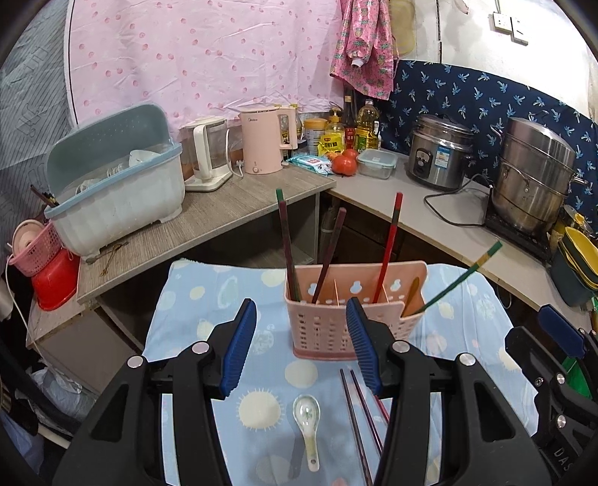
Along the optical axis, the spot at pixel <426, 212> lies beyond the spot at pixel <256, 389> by 0.331 meters.
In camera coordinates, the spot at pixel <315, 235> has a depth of 0.882 meters.
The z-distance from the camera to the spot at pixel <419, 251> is 0.652 meters.
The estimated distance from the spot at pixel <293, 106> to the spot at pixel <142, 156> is 0.671 meters.
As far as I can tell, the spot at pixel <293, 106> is 0.905 meters from the camera.
